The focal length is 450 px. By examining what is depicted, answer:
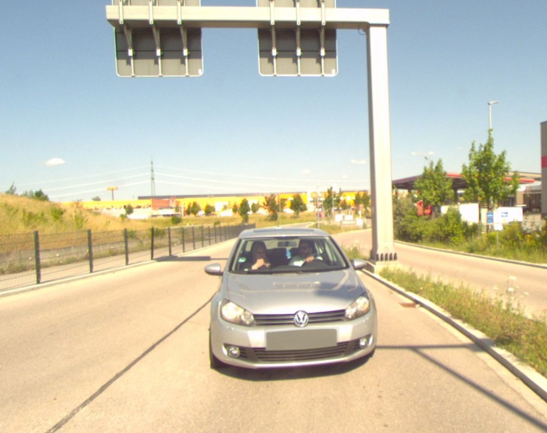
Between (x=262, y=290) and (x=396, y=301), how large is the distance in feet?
16.2

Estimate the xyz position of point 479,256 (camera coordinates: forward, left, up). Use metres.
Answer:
(16.75, -8.18, -1.57)

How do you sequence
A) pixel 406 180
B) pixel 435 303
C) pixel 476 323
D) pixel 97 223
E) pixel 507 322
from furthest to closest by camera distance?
pixel 406 180 → pixel 97 223 → pixel 435 303 → pixel 476 323 → pixel 507 322

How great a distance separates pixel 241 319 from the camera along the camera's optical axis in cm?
434

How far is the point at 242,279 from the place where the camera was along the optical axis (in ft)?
20.2

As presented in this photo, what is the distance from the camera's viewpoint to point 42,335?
7.61m

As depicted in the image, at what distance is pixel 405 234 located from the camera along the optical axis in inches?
1227

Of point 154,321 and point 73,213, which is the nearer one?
point 154,321

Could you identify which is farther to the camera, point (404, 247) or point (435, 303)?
point (404, 247)

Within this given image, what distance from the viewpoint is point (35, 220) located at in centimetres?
3397

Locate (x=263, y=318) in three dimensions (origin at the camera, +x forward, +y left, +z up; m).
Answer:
(4.36, 0.05, -0.97)

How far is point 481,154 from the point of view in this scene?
66.6ft

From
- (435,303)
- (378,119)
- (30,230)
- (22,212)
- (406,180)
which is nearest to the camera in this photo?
(435,303)

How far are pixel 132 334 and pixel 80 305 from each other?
3.43m

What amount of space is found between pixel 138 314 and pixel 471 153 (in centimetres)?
1741

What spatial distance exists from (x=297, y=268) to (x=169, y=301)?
15.5 feet

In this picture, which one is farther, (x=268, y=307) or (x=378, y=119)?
(x=378, y=119)

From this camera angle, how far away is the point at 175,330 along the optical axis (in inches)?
293

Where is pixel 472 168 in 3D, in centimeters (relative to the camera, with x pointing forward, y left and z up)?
(2009, -946, 225)

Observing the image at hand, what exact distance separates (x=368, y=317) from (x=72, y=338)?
477cm

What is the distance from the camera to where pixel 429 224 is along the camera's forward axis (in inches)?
1018

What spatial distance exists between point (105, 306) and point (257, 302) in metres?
6.13

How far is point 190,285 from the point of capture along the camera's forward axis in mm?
12710
